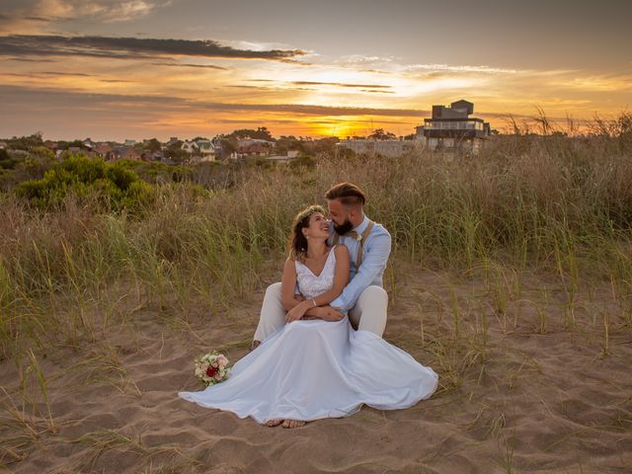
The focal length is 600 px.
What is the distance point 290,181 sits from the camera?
8.66 meters

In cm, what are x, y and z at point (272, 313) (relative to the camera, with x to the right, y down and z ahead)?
(-34, 59, 465)

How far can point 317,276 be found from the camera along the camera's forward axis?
4699 millimetres

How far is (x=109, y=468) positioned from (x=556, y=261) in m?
4.81

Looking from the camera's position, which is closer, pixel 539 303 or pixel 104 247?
pixel 539 303

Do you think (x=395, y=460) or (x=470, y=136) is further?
(x=470, y=136)

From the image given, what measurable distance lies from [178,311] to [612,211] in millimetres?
5212

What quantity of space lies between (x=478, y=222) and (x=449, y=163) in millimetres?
1992

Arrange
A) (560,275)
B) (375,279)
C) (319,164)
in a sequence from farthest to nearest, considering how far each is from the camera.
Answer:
(319,164) → (560,275) → (375,279)

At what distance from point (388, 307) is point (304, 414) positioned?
2064 mm

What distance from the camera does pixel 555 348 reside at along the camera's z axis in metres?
4.62

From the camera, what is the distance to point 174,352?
500 centimetres

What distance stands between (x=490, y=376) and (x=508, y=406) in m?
0.39

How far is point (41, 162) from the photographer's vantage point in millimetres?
15344

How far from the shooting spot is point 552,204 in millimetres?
7012

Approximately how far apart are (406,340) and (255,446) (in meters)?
1.86

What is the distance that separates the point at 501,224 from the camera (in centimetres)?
707

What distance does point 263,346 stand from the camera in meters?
4.33

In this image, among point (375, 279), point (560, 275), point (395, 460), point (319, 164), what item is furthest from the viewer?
point (319, 164)

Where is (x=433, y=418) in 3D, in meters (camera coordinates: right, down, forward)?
(0.73, 1.12, 3.75)

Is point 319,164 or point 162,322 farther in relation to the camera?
point 319,164

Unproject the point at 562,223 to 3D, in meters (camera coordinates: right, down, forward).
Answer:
(2.77, -0.15, 6.78)

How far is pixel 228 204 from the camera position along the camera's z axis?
795 centimetres
